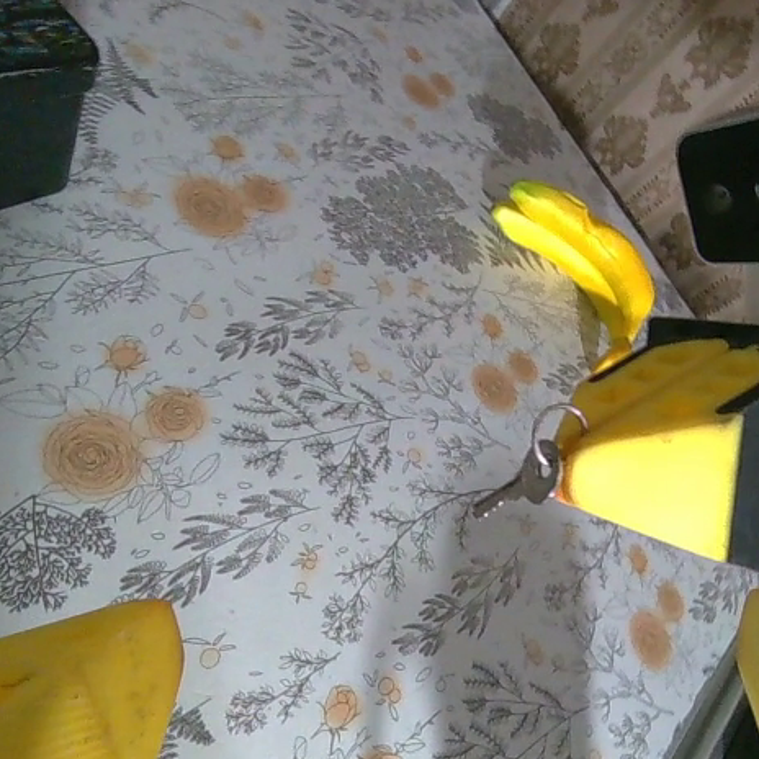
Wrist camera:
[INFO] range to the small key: 6 inches
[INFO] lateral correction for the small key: right
